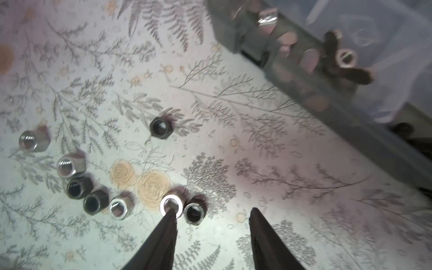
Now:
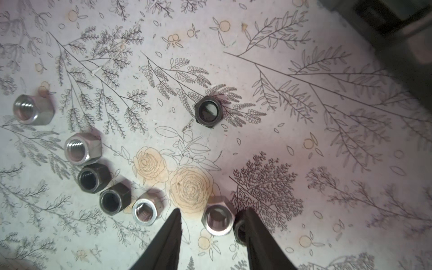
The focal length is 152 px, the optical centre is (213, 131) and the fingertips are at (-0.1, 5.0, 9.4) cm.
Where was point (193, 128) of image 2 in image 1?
[152, 141]
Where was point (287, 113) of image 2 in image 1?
[216, 123]
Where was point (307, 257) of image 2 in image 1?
[243, 230]
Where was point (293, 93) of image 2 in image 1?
[219, 109]
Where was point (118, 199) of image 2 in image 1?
[97, 202]
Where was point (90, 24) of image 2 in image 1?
[77, 76]
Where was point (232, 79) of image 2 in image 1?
[177, 103]
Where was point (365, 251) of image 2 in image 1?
[284, 218]
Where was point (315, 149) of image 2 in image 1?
[238, 146]
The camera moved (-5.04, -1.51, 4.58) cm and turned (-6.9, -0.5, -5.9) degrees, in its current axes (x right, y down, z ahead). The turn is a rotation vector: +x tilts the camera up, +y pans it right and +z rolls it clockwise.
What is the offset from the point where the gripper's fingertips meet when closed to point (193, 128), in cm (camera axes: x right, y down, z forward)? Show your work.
Match in image 1: (152, 141)
Lens distortion: small
With the camera's turn undone = (152, 141) rotated by (6.9, 0.5, 5.9) degrees = (154, 116)
Parallax in x = 154 - 193 = -39 px
Pixels from centre = 154 - 213 = -59 px
Depth = (focal length · move right - pixels from centre · move ahead) / parallax = (152 · (-5.04) - (-59) · 4.58) / (-39) = (-766.08 - (-270.22)) / (-39) = -495.86 / (-39) = 12.7 cm
Right of the camera = (x - centre x) · depth / focal length = (193 - 213) · 12.7 / 152 = -1.7 cm
Down from the camera = (y - centre y) · depth / focal length = (128 - 131) · 12.7 / 152 = -0.3 cm
Offset = (right, down, depth) - fingertips = (-1.7, -0.3, 12.7) - (-0.1, 5.0, 9.4) = (-1.6, -5.3, 3.3) cm
Would the fingertips close on that exact spot? no
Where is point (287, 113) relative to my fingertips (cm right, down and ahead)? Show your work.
Match in image 1: (216, 123)
Lens distortion: small
With the camera's turn undone = (216, 123) rotated by (6.9, 0.5, 5.9) degrees = (219, 105)
Parallax in x = 219 - 287 = -68 px
Pixels from centre = 219 - 213 = 6 px
Depth = (focal length · move right - pixels from centre · move ahead) / parallax = (152 · (-5.04) - 6 · 4.58) / (-68) = (-766.08 - 27.48) / (-68) = -793.56 / (-68) = 11.7 cm
Right of the camera = (x - centre x) · depth / focal length = (287 - 213) · 11.7 / 152 = 5.7 cm
Down from the camera = (y - centre y) · depth / focal length = (113 - 131) · 11.7 / 152 = -1.4 cm
Offset = (right, down, depth) - fingertips = (5.7, -1.4, 11.7) - (-0.1, 5.0, 9.4) = (5.8, -6.4, 2.3) cm
Would the fingertips close on that exact spot? no
